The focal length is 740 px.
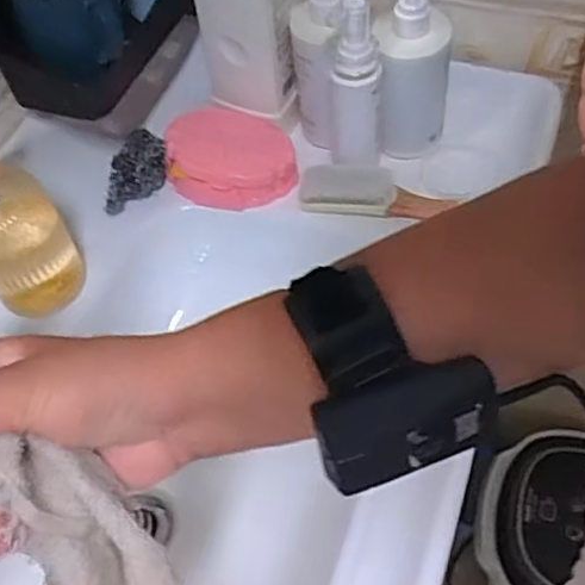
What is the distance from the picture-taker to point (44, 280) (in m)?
0.643

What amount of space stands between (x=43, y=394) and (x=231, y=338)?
7.6 centimetres

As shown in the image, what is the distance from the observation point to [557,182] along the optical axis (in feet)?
0.999

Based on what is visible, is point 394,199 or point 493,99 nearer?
point 394,199

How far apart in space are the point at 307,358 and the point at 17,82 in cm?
45.2

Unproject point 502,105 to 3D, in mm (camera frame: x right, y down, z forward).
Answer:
(207, -184, 732)

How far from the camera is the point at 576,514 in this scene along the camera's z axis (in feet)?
3.528

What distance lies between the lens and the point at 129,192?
70.9 cm

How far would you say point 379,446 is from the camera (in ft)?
0.865

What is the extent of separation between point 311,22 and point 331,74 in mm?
52

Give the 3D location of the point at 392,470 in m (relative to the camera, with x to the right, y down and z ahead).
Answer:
(0.037, 0.066, 0.270)

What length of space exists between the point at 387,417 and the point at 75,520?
0.427 ft

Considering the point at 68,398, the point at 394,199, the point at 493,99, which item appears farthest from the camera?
the point at 493,99

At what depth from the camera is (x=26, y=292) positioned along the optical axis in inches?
25.03

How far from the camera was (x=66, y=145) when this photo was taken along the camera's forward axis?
0.698 meters

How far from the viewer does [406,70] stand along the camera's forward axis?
2.114 ft

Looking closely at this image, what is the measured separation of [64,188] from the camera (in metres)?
0.695

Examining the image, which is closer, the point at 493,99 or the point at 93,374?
the point at 93,374

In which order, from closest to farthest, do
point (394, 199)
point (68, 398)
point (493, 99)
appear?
point (68, 398) < point (394, 199) < point (493, 99)

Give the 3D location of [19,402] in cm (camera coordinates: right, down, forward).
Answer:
(-10.4, 4.2, 28.0)

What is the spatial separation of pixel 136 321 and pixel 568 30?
496mm

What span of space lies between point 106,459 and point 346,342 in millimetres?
111
